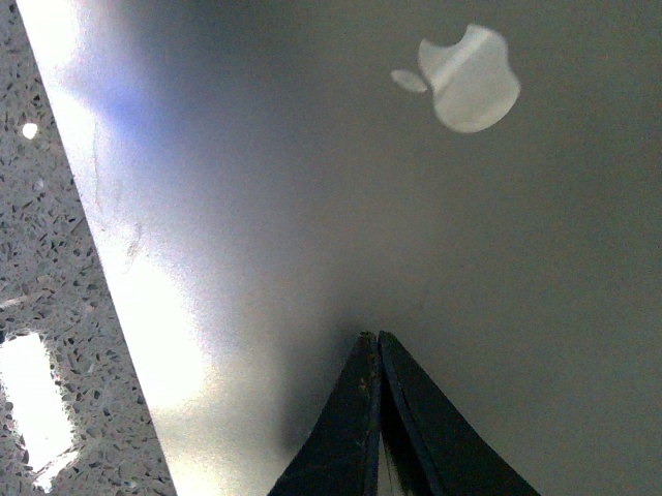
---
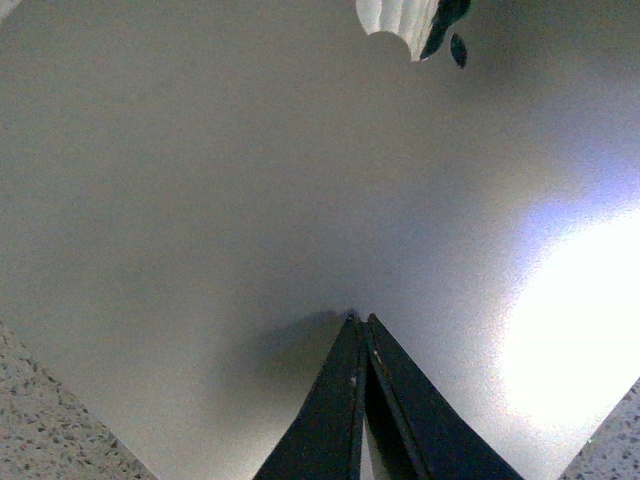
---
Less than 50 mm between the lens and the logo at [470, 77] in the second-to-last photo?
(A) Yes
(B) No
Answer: B
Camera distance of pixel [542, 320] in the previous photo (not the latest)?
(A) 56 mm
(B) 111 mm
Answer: B
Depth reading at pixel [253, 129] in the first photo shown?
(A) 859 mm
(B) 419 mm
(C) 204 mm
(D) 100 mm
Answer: D
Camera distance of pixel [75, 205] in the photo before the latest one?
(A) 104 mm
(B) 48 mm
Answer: A
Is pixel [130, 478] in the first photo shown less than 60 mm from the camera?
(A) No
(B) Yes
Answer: A
